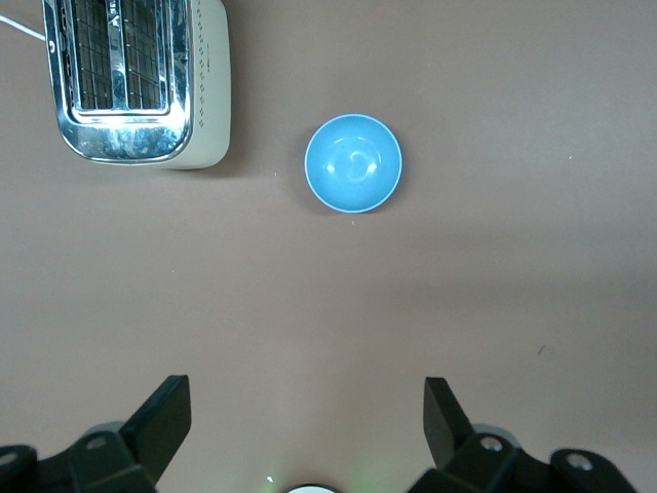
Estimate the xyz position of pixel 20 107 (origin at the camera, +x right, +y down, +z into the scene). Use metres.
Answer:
(-0.474, -0.218, 0.600)

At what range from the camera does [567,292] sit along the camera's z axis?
2.072ft

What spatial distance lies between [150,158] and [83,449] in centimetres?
39.4

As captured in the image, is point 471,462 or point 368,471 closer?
point 471,462

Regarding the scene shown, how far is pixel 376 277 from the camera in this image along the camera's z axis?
63.5 centimetres

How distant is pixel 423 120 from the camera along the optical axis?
59.5cm

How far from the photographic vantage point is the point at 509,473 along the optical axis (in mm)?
96

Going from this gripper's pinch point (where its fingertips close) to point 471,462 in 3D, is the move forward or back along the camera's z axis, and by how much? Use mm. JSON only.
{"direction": "back", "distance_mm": 65}

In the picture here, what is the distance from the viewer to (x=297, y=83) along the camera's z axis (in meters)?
0.590

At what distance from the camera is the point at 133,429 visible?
0.116 m

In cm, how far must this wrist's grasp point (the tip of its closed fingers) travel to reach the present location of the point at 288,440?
58.9

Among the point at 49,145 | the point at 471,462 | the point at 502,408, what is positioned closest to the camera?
the point at 471,462

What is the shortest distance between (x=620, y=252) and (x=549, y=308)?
138 millimetres

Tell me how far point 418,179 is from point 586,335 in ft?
1.238

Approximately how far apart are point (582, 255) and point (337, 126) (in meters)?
0.432

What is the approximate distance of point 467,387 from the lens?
2.174 feet

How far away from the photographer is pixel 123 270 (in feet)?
2.106

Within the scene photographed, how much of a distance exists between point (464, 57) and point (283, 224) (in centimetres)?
36.5

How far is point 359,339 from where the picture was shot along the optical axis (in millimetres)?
653

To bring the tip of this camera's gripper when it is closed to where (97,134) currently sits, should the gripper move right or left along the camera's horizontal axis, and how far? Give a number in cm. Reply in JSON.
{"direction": "left", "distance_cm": 24.9}

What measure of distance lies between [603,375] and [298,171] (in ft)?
1.974

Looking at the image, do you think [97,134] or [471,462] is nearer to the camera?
[471,462]

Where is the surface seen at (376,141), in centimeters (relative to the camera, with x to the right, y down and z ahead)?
(6.4, -15.8, 57.4)

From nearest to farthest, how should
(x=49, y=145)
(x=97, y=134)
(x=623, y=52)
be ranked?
(x=97, y=134), (x=623, y=52), (x=49, y=145)

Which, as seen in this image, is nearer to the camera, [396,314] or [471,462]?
[471,462]

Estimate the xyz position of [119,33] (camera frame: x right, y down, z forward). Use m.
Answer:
(-0.228, -0.233, 0.423)

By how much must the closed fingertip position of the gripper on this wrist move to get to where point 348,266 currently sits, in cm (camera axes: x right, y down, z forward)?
(3.7, -3.7, 46.9)
